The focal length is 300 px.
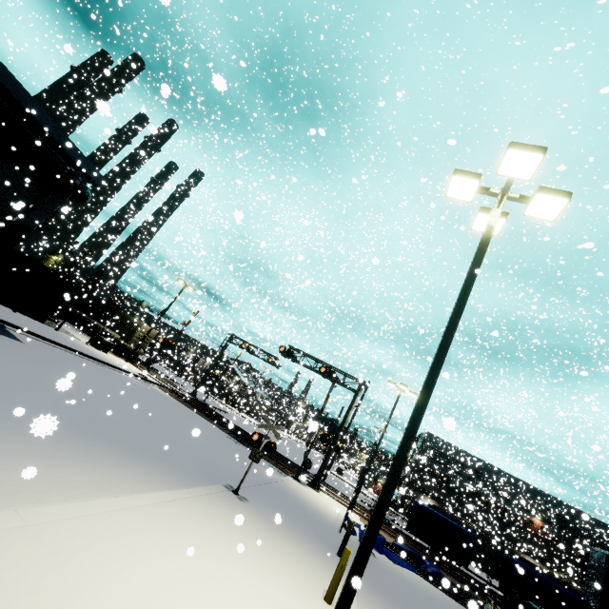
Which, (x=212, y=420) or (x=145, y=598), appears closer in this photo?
(x=145, y=598)

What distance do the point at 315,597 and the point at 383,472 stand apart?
66443 mm

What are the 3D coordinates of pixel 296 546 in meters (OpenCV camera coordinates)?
(-0.25, 7.57, 9.52)

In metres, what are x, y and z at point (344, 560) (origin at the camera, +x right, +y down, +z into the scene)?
(1.00, 6.32, 7.50)

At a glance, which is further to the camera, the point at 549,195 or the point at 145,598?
the point at 549,195

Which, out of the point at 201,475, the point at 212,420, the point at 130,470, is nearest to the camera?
the point at 130,470

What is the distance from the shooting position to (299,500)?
632 inches

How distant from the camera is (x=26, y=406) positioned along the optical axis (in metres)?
8.66

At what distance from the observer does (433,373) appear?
5.47 metres

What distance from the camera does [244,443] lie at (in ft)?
83.1

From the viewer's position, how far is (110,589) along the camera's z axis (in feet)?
13.5

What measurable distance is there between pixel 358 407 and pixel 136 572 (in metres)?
21.0

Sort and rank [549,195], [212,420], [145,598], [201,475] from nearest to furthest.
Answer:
[145,598] → [549,195] → [201,475] → [212,420]

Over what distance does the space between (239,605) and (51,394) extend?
9.77m

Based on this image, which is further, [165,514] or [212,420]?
[212,420]

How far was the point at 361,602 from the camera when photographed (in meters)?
8.75

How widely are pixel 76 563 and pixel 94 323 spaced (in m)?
34.2

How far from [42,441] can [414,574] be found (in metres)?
18.2

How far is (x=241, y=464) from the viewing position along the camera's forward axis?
57.5ft

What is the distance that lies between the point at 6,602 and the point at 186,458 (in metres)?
10.3

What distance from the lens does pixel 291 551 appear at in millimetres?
8938

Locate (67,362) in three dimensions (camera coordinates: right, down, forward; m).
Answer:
(-13.22, 3.21, 16.95)

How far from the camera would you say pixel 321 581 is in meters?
8.12
